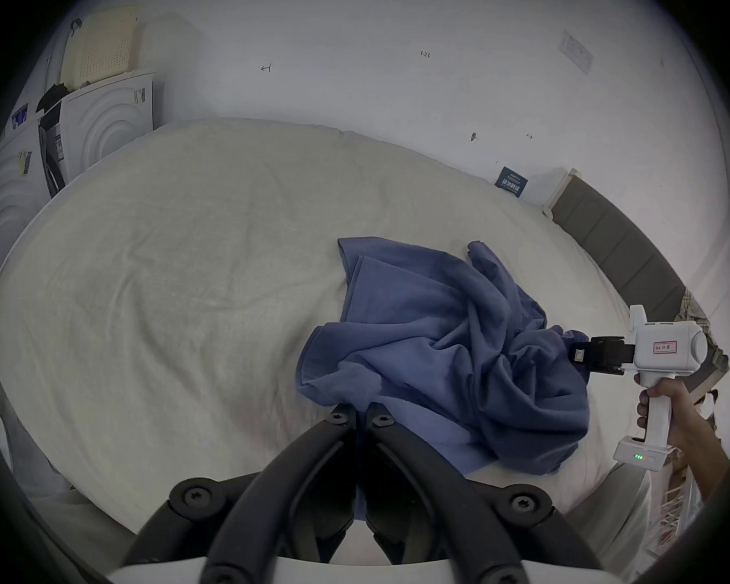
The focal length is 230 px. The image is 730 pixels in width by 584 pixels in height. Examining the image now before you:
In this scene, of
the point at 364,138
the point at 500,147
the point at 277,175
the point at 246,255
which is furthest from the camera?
the point at 500,147

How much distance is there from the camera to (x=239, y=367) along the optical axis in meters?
0.164

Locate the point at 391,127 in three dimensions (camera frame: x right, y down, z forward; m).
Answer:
(0.117, -0.727, 0.861)

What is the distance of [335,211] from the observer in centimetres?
34.2

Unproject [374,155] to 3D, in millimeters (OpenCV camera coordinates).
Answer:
(28, -414, 628)

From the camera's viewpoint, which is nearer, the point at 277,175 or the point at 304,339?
the point at 304,339

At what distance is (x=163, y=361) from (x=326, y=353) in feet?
0.471

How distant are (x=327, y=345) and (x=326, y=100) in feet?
3.471

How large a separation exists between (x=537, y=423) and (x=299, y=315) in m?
0.231

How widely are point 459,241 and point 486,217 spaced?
225 mm

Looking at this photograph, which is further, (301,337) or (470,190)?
(470,190)

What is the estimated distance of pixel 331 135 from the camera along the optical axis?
2.327 feet

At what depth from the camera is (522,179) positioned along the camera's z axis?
961 millimetres

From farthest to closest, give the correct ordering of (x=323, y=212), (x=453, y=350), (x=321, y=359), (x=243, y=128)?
(x=243, y=128), (x=323, y=212), (x=453, y=350), (x=321, y=359)

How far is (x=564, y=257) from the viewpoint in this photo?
573mm

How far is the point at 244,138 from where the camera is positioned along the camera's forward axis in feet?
1.697

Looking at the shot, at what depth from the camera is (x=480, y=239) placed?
0.431 metres

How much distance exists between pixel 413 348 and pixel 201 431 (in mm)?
183

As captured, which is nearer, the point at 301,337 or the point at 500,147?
the point at 301,337

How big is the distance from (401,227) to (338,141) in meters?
0.510

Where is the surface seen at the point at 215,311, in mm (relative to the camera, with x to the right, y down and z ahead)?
(-139, 17, 188)

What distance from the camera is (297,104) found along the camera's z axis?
78.2 centimetres

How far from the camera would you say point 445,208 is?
1.571ft
